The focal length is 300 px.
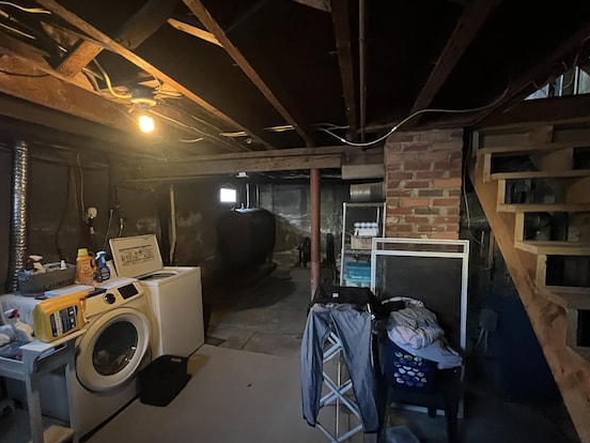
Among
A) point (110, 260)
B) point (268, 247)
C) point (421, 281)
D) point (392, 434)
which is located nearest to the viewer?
point (392, 434)

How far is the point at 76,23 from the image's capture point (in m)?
0.98

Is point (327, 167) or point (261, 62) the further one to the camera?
point (327, 167)

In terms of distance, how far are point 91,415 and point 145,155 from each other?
101 inches

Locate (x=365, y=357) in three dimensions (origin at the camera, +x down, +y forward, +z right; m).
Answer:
(0.74, 1.57, 0.38)

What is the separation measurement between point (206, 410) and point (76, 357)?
978 mm

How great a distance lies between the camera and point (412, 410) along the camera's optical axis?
2163 mm

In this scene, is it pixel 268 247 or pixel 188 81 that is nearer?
pixel 188 81

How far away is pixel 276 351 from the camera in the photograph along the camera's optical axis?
3076 mm

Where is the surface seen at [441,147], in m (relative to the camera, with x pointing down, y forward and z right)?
(-0.56, 2.29, 1.11)

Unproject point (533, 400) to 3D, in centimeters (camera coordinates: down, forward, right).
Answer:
(138, 224, 183)

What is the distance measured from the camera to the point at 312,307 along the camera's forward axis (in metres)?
1.69

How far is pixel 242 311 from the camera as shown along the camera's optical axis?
423cm

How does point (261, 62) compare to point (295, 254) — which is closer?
point (261, 62)

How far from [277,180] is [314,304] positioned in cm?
477

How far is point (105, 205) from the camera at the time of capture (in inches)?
126

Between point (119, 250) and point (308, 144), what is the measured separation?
1.99m

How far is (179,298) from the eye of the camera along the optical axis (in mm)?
2749

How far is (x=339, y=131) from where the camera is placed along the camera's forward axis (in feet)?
9.08

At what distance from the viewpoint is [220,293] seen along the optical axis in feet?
16.6

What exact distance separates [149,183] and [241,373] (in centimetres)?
251

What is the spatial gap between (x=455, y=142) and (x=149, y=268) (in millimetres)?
2927

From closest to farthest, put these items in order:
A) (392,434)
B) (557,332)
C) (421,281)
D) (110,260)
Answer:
(557,332)
(392,434)
(421,281)
(110,260)
